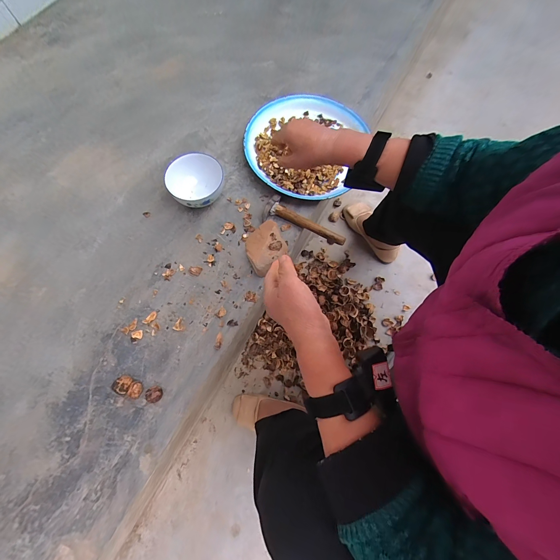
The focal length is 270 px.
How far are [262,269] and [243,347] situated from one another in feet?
0.935

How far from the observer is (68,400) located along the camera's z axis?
56.5 cm

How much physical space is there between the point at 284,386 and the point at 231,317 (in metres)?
0.280

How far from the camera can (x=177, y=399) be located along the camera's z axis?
0.575m

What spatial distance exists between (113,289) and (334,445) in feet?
1.982

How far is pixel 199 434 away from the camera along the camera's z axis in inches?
28.32

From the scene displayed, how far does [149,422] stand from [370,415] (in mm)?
480

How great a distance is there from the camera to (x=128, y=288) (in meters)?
0.645

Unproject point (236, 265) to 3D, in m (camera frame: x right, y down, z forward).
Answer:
(-0.106, -0.036, 0.667)

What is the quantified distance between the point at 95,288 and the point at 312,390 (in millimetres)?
601

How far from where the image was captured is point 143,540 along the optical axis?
638mm

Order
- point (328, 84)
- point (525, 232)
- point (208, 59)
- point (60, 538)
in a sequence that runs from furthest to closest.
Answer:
1. point (328, 84)
2. point (208, 59)
3. point (60, 538)
4. point (525, 232)

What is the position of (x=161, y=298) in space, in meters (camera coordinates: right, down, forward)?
(-0.275, 0.042, 0.636)

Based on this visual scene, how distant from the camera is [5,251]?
68.7 cm

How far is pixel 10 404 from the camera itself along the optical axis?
0.563 meters

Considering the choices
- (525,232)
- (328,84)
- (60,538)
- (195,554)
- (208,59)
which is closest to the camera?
(525,232)

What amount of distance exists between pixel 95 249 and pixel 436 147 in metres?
0.748

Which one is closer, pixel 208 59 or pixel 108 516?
pixel 108 516

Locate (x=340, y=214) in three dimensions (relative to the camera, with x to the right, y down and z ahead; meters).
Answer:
(0.212, -0.230, 0.957)

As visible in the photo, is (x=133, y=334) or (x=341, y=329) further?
(x=341, y=329)

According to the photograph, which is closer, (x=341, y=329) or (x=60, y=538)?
(x=60, y=538)

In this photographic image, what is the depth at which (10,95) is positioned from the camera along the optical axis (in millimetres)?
851

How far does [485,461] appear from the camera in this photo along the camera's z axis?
166 millimetres
